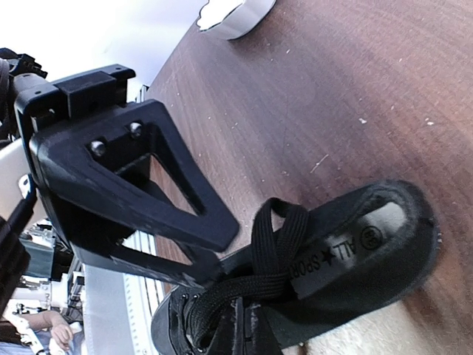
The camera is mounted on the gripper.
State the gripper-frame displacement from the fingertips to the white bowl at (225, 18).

Left by 2.0 centimeters / up by 15.6 centimeters / forward by 25.7 centimeters.

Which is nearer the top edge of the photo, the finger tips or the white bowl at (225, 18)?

The white bowl at (225, 18).

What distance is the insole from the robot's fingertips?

About 6.5 centimeters.

